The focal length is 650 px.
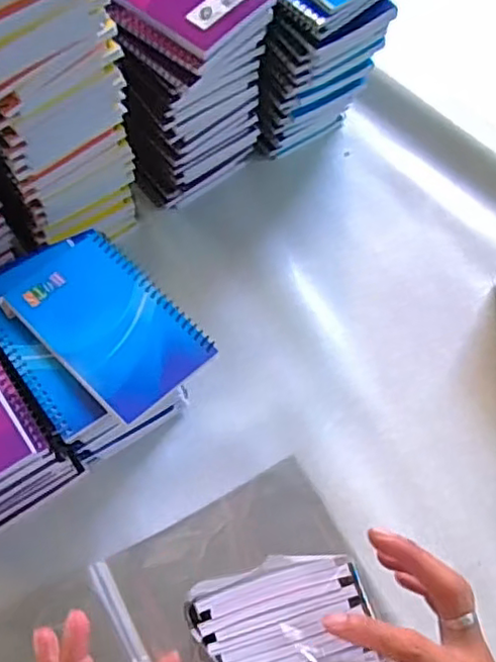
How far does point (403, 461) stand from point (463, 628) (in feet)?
0.63

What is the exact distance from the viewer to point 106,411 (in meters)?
0.42

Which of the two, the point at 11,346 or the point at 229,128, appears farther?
the point at 229,128

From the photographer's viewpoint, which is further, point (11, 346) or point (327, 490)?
point (327, 490)

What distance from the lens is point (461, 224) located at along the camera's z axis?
0.62 meters

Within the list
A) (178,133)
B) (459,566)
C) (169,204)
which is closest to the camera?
(459,566)

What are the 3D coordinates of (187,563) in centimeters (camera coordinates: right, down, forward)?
(-4.5, 17.4, 47.9)

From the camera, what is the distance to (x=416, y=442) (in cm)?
52.5

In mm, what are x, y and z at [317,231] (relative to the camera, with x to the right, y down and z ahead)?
(65, -91, 619)

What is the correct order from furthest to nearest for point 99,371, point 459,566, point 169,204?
point 169,204 → point 459,566 → point 99,371

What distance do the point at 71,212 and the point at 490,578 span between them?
17.22 inches

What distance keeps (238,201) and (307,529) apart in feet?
1.03

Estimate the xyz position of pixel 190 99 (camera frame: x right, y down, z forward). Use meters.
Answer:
(-0.044, -0.174, 0.512)

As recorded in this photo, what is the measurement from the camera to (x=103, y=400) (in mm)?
425

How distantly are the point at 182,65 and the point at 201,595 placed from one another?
1.201 feet

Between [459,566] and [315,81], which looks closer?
[459,566]

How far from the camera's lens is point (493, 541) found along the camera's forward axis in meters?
0.49

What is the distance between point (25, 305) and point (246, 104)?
0.26 m

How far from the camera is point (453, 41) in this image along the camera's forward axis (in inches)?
31.78

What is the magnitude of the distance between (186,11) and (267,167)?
0.18 meters

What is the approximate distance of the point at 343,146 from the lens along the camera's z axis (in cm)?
66.1

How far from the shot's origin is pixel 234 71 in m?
0.53

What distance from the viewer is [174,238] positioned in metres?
0.63
